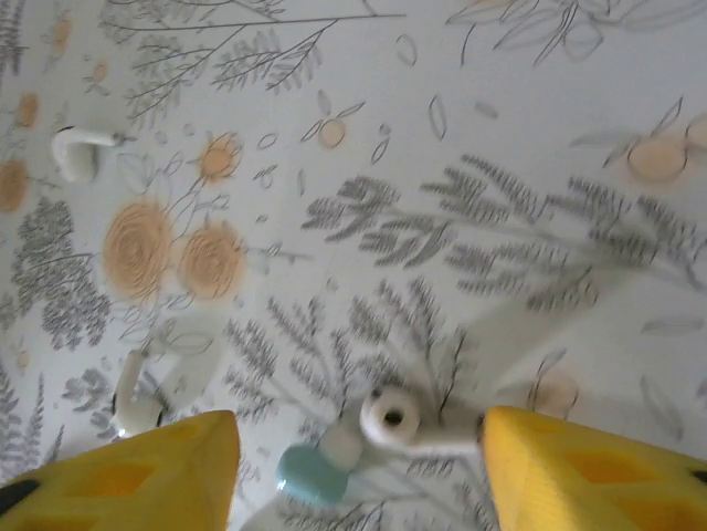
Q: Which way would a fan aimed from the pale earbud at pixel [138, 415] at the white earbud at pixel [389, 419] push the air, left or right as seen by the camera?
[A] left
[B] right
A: [B]
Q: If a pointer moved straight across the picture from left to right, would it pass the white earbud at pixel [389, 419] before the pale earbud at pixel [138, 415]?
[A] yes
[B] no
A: [B]
